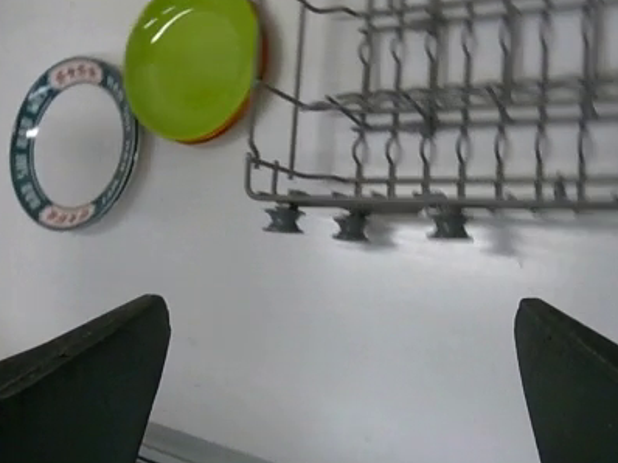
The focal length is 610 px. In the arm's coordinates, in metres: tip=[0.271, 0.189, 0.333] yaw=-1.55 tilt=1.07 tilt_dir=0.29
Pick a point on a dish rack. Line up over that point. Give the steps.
Dish rack: pixel (530, 39)
Where the gripper would land: (556, 316)
Error right in the picture ≈ -0.010 m
Error up in the picture ≈ 0.202 m
Picture right, in the arm's axes = (cos(yaw), sin(yaw)) = (cos(-1.55), sin(-1.55)) = (0.021, -1.000)
Picture up, in the arm's axes = (-sin(yaw), cos(yaw)) = (1.000, 0.021)
Move = error right × picture right + error up × picture up = -0.010 × (0.021, -1.000) + 0.202 × (1.000, 0.021) = (0.202, 0.014) m
Target = tip + move = (0.271, 0.189) + (0.202, 0.014) = (0.473, 0.203) m
Distance to move = √(0.202² + 0.014²) = 0.202 m
Lined up before the move (within 0.02 m)? 0.202 ≥ 0.02, so no
